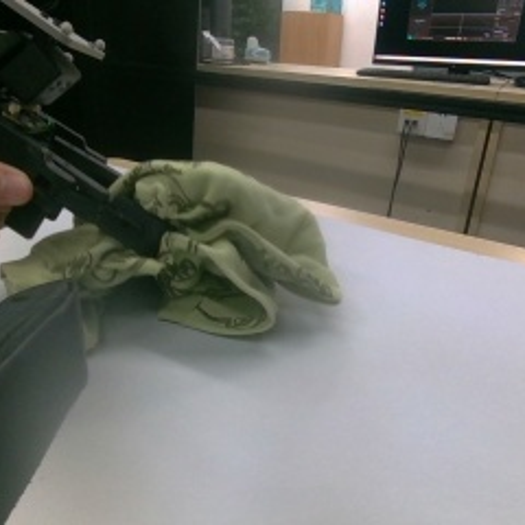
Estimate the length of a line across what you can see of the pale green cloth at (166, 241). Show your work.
Actual span ≈ 10.2 cm
Edges: (160, 160), (173, 319)
Span in pixels = √((173 - 160)² + (319 - 160)²) = 160 px
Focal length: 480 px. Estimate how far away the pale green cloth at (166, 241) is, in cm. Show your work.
Distance from the camera = focal length · actual span / span in pixels = 480 · 10.2 / 160 = 30.6 cm
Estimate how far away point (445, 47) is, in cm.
164.0
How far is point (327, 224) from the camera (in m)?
0.48
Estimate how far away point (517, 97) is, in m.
1.05
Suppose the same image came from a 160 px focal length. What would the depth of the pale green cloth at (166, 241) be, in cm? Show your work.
Distance from the camera = focal length · actual span / span in pixels = 160 · 10.2 / 160 = 10.2 cm
